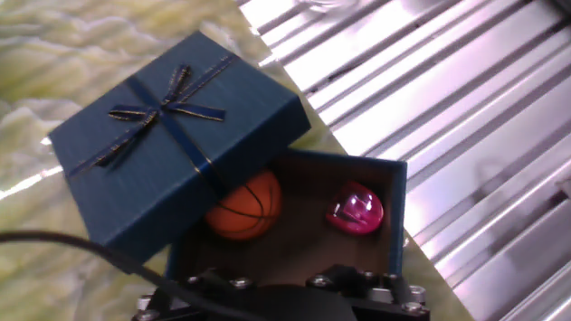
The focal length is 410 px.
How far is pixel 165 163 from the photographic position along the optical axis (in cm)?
25.8

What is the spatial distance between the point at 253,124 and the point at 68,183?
0.445ft

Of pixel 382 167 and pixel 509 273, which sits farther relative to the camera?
pixel 509 273

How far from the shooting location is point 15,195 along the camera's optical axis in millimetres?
347

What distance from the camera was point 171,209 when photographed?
24.5 centimetres

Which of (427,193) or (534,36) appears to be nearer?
(427,193)

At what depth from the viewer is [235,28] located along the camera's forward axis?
39.0 cm

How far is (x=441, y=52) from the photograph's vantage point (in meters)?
0.382

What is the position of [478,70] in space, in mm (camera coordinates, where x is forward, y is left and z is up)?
(376, -177, 82)

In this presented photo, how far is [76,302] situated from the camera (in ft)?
1.055

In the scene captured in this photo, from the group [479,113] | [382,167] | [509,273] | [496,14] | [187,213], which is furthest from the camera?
[496,14]

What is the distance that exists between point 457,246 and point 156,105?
259 millimetres

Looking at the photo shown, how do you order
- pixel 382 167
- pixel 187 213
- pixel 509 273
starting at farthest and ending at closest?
pixel 509 273 > pixel 382 167 > pixel 187 213

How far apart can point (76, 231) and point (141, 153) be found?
118 mm

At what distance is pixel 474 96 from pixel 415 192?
10.7 cm

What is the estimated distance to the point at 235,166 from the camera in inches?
10.09

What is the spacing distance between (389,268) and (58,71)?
0.336 meters

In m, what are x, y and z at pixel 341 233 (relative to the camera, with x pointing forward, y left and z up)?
(0.331, -0.045, -0.059)

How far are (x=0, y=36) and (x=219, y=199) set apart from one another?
0.301m

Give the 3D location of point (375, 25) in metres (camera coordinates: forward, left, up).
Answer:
(0.392, -0.086, 0.129)

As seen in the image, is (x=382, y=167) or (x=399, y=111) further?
(x=399, y=111)

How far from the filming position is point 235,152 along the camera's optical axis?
25.1 cm

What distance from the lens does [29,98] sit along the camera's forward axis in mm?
373
